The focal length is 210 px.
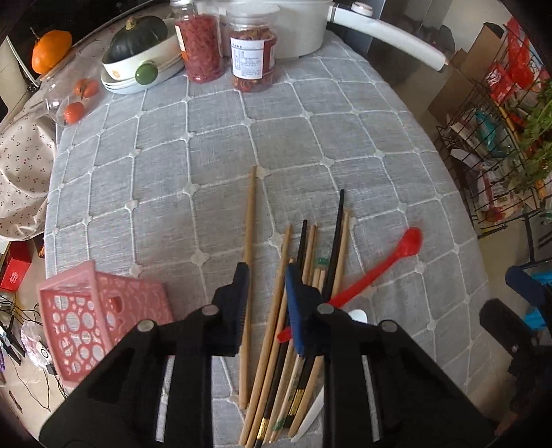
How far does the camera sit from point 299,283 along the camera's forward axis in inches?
3.91

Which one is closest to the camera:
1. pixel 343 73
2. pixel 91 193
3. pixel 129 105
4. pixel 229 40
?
pixel 229 40

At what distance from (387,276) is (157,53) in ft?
1.260

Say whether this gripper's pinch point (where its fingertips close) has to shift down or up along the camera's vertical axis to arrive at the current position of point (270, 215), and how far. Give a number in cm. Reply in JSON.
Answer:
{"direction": "up", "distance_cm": 3.6}

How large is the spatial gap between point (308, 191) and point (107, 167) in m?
0.245

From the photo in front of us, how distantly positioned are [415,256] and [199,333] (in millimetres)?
218

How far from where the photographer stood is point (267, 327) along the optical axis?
162 mm

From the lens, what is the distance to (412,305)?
0.545 ft

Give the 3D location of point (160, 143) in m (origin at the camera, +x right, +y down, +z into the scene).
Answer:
(-0.125, -0.087, 0.219)

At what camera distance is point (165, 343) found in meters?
0.065

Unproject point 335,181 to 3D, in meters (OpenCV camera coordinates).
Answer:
(0.071, -0.036, 0.209)

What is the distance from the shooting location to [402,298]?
169 mm

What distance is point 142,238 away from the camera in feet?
0.609

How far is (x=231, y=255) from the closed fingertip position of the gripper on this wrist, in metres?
0.062

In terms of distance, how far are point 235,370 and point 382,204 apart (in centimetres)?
21.8

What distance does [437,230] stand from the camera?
191mm

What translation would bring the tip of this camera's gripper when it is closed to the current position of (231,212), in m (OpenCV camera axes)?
(-0.032, -0.039, 0.066)

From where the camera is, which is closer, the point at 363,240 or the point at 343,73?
the point at 363,240

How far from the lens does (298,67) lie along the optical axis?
0.265 m

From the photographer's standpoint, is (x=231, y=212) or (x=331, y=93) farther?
(x=331, y=93)

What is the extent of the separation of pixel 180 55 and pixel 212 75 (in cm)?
6.2

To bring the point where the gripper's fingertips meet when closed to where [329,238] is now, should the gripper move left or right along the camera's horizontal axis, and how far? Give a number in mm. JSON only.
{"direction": "right", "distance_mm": 59}

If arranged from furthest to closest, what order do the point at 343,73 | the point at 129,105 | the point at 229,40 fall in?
the point at 343,73 → the point at 129,105 → the point at 229,40

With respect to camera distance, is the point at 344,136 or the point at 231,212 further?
the point at 344,136

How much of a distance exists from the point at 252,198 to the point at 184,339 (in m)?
0.152

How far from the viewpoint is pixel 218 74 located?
0.829 ft

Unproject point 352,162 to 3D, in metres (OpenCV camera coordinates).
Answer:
(0.095, -0.061, 0.217)
